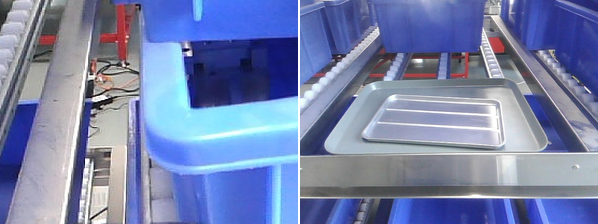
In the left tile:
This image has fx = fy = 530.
The point at (181, 38) is it farther from camera than the point at (29, 201)?
nope
If I'm looking through this camera, how far away is the point at (86, 128) (centimeters)? Roughly is fine. Digits only.
47
Roughly how far is the point at (181, 38) from the point at (82, 138) in the actual scene (centimeters)? Roughly is fine. Digits only.
22
